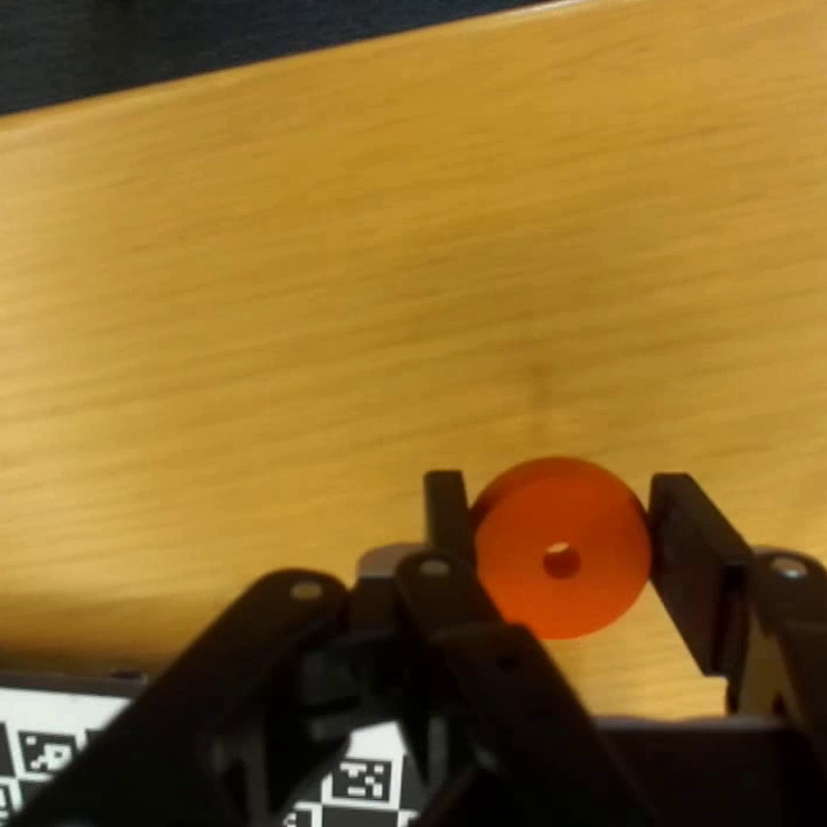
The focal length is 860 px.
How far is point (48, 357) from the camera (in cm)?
20.3
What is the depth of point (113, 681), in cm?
21.7
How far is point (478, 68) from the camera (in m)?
0.18
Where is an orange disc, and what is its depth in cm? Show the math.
Position in the image: (554, 609)
Opposite edges: (556, 457), (570, 639)
Size in pixels = √((570 − 556)² + (639 − 457)²) = 183 px
True size ≈ 3.6 cm
Distance from the camera = focal length × true size ÷ size in pixels = 860 × 3.6 ÷ 183 = 16.9 cm
